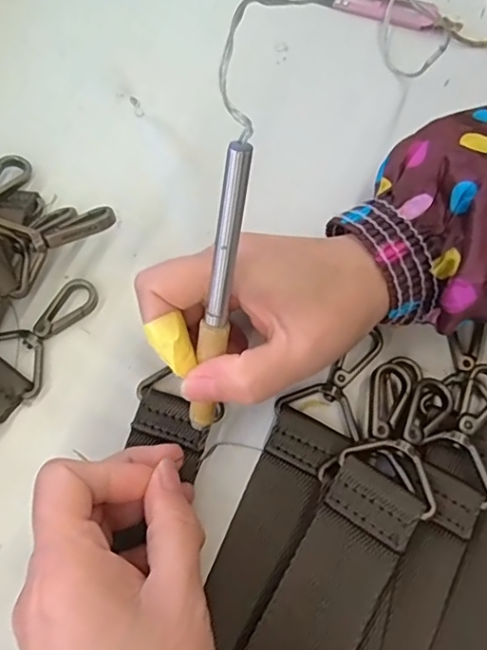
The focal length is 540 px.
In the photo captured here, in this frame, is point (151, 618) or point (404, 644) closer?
point (151, 618)

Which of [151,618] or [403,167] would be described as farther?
[403,167]

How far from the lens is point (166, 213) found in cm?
29.1

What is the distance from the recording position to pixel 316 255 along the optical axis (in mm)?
226

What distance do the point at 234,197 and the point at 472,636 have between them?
20.1 cm

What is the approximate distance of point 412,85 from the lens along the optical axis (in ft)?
1.08

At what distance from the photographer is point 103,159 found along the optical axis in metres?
0.31

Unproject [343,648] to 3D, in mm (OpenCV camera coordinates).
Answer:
(39, 125, 233)

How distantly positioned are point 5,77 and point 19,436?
228 millimetres

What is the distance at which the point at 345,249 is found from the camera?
0.779 feet

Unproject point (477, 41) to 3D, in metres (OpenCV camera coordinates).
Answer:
(0.155, -0.189, 0.338)

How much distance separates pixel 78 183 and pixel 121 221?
0.04m

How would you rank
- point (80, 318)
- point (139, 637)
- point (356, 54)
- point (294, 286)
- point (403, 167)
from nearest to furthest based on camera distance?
point (139, 637)
point (294, 286)
point (403, 167)
point (80, 318)
point (356, 54)

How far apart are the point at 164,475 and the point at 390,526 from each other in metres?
0.09

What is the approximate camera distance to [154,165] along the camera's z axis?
0.30 metres

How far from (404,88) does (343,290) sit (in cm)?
18.4

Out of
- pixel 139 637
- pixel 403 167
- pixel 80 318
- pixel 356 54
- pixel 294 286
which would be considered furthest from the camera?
pixel 356 54

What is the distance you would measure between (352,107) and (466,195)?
0.14 metres

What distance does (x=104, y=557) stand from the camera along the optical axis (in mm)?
196

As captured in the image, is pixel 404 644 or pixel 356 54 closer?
pixel 404 644

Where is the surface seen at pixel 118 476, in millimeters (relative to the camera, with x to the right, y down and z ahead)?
(-49, 58, 219)

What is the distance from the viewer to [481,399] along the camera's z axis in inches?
10.82

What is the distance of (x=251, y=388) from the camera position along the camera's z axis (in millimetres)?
211
